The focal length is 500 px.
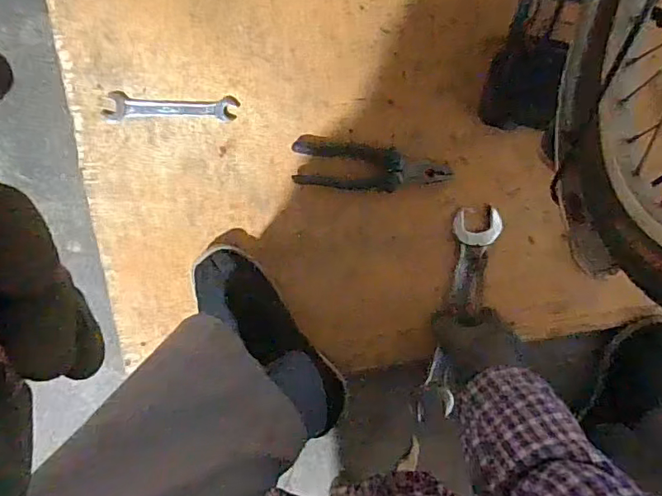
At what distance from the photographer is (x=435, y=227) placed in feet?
2.094

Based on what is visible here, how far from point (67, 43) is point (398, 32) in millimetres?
400

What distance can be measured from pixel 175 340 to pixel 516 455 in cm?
32.2

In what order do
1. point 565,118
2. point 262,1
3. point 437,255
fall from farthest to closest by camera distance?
point 437,255
point 262,1
point 565,118

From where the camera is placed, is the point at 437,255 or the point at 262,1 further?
the point at 437,255

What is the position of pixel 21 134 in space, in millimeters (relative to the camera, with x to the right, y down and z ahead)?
(-390, -145, 625)

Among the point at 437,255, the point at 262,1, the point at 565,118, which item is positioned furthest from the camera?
the point at 437,255

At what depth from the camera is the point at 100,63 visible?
58.9 centimetres

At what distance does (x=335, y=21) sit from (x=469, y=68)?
17.3 centimetres

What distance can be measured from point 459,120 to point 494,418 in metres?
0.342

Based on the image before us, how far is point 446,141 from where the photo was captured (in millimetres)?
614

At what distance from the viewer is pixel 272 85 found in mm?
597

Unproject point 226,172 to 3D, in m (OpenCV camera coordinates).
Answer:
(-0.130, -0.097, 0.620)

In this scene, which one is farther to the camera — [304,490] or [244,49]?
[304,490]

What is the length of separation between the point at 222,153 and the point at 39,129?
0.773ft

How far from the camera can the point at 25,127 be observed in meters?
0.624

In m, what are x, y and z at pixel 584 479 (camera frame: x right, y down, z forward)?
(0.195, 0.175, 0.398)

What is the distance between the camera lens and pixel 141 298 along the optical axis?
0.648 m

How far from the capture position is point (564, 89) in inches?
18.12

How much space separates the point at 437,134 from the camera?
613 mm

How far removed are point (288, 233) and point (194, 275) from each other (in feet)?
0.414

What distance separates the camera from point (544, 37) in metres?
0.535
